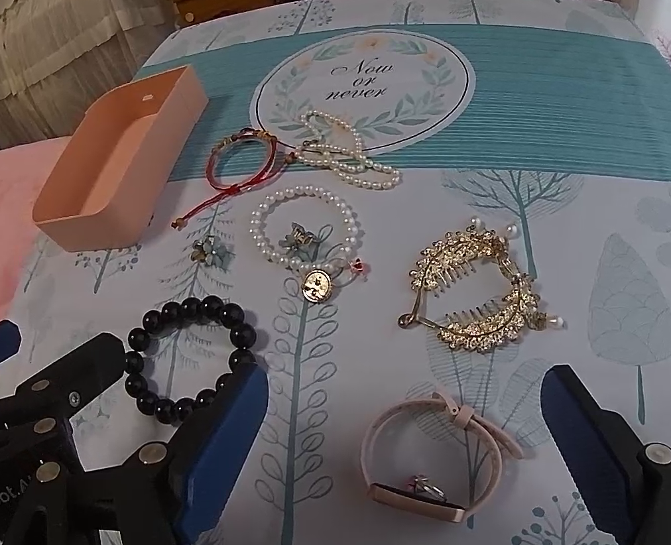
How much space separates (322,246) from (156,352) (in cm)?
13.1

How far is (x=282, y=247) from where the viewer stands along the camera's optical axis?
0.872 ft

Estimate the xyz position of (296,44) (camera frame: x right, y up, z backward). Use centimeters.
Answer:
(-5.3, 25.6, -41.1)

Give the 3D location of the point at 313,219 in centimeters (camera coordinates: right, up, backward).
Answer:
(-1.5, 3.6, -27.3)

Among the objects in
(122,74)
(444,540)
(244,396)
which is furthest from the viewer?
(122,74)

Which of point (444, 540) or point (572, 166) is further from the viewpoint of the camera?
point (572, 166)

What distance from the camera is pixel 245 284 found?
0.846 feet

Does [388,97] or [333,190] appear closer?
[333,190]

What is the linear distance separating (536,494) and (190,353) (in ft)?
0.692

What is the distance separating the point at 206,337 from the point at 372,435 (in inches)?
4.64

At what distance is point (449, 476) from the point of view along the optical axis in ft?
0.575

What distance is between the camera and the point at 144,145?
0.979 feet

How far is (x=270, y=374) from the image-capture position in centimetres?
22.4

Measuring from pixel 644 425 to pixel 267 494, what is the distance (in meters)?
0.203

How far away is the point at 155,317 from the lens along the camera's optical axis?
0.248 meters

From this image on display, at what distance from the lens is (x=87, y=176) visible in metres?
0.362

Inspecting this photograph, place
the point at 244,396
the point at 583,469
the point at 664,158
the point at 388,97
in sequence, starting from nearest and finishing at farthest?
the point at 583,469, the point at 244,396, the point at 664,158, the point at 388,97

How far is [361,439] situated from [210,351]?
10.6cm

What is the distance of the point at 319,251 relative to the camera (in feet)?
0.847

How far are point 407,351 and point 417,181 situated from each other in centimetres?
12.1

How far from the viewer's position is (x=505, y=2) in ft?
1.295

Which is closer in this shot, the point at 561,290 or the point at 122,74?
the point at 561,290

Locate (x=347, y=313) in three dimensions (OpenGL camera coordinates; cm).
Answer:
(0.7, -2.4, -23.2)
